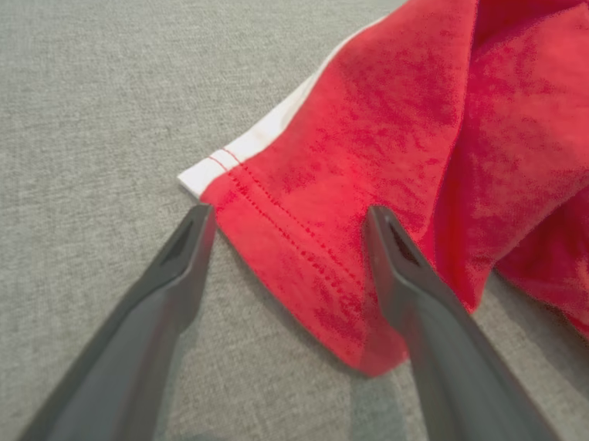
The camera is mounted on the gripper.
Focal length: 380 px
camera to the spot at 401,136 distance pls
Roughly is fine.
Approx. 10 cm.
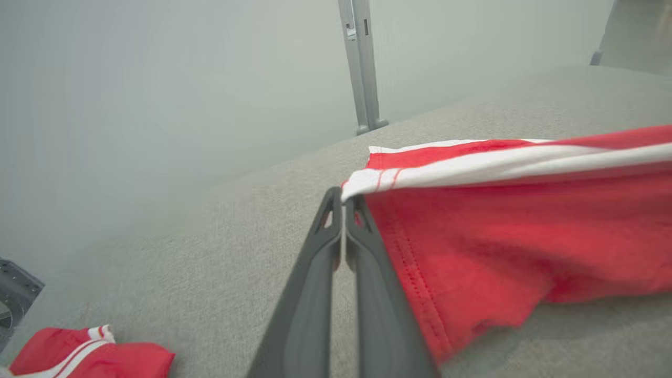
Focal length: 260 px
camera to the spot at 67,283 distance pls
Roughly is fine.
Approx. 30 cm.
